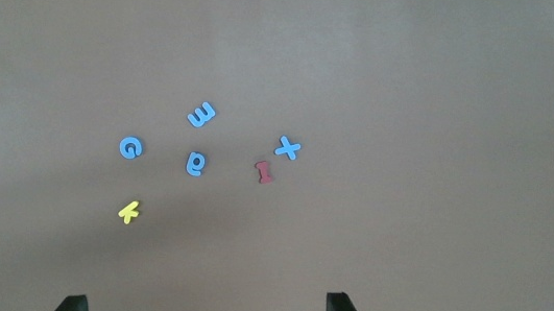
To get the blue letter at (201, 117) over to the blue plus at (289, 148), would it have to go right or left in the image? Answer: Right
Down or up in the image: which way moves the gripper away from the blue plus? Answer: Down
